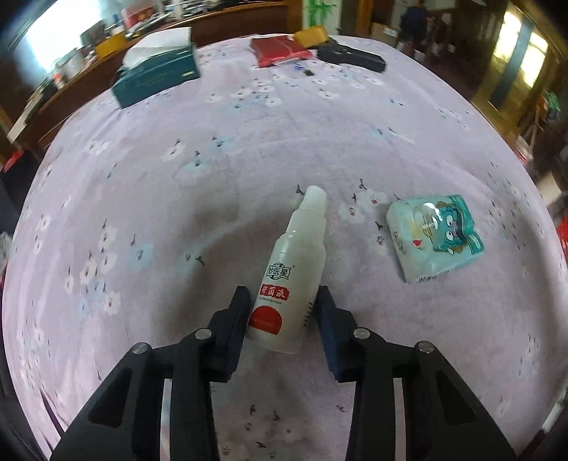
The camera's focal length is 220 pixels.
Q1. Range to the dark green tissue box near (156, 74) in centimeters?
A1. approximately 21.9 centimetres

Q2. Looking at this photo, is the teal tissue pack near (435, 237) or the lilac flowered bedspread near (248, 142) farther from where the picture was taken?
A2. the lilac flowered bedspread

Q3. In this image, is the red pouch near (280, 51) over 50 centimetres away from the camera? (yes/no)
A3. no

